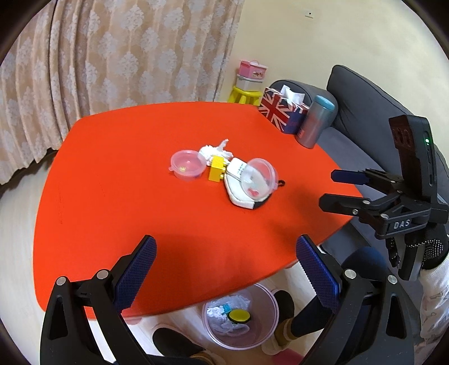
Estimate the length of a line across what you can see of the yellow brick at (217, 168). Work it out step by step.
True size ≈ 4.3 cm
Edge pixels: (214, 181), (220, 156)
Size in the image = √((220 - 214)² + (181 - 156)²) = 26 px
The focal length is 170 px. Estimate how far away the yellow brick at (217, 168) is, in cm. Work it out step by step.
Depth = focal length × true size / size in the image = 170 × 4.3 / 26 = 28.1 cm
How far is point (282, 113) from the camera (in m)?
0.47
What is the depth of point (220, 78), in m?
1.21
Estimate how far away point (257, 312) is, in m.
0.47
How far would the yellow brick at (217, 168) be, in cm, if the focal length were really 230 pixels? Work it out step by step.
Depth = focal length × true size / size in the image = 230 × 4.3 / 26 = 38.0 cm
